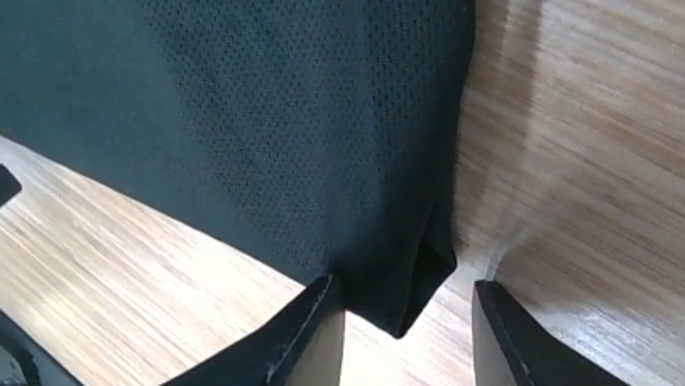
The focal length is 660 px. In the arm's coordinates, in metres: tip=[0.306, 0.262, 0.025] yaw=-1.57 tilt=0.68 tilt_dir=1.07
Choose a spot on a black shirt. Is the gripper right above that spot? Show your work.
Black shirt: at (212, 11)
Spot straight below the gripper: (404, 292)
Gap right in the image: about -0.046 m
Gap up in the image: about 0.057 m
Image right, in the arm's axes = (cos(yaw), sin(yaw)) = (cos(-1.57), sin(-1.57)) = (0.001, -1.000)
Image up, in the arm's axes = (-sin(yaw), cos(yaw)) = (1.000, 0.001)
Move = gap right * image right + gap up * image up = -0.046 * (0.001, -1.000) + 0.057 * (1.000, 0.001) = (0.057, 0.046) m
Goal = tip + move = (0.306, 0.262) + (0.057, 0.046) = (0.363, 0.308) m
Length of the move = sqrt(0.057^2 + 0.046^2) = 0.073 m
Lined up (within 0.02 m)? 0.073 >= 0.02, so no
